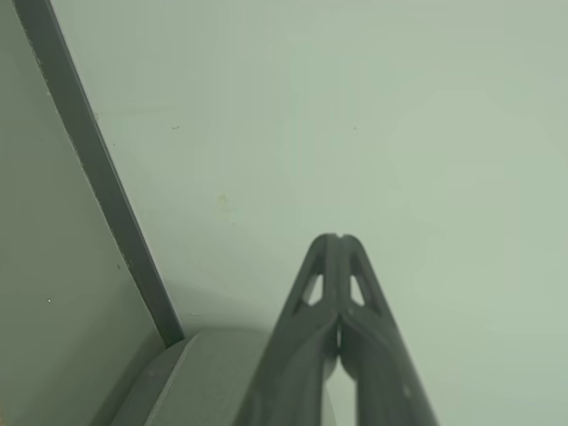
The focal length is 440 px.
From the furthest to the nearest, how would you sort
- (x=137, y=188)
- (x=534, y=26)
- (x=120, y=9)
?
(x=137, y=188) → (x=120, y=9) → (x=534, y=26)

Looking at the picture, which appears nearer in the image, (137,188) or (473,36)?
(473,36)

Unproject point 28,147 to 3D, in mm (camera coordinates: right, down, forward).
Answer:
(-356, -91, 653)

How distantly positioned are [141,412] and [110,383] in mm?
114

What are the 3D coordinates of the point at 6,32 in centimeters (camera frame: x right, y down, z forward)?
(-37.1, -24.3, 62.9)

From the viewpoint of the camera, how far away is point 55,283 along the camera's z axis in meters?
0.68

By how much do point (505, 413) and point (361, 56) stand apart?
0.74 metres

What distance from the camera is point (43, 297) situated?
0.66 m

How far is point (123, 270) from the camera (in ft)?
2.74

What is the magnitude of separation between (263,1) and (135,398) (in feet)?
2.08

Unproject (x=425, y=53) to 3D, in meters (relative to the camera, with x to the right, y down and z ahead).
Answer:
(0.183, -0.206, 0.562)

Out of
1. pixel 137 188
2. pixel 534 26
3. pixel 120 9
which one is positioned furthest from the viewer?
pixel 137 188

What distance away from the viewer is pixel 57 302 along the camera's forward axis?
684 mm

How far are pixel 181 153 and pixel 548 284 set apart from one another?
624 mm

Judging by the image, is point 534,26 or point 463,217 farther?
point 463,217

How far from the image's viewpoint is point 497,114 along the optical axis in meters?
0.57

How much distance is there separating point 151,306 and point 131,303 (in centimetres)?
3.9

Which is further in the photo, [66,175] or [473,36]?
[66,175]

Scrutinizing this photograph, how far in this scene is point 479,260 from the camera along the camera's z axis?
68.3 centimetres

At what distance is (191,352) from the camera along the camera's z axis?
0.79m

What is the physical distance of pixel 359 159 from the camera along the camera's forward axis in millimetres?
648

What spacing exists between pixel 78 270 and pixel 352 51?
53.6 cm

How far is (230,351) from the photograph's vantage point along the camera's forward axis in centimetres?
78.3
